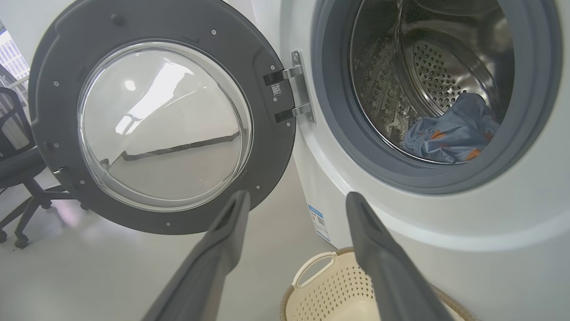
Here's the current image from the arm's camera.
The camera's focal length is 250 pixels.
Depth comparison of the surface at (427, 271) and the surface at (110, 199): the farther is the surface at (110, 199).
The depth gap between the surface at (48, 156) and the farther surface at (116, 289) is 35.5 centimeters.
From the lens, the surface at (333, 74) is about 46.8 centimeters away.
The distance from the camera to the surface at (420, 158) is 44.6 centimeters.
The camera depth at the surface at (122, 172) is 45.9 centimeters.
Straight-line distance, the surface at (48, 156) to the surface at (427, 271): 69.5 centimeters.
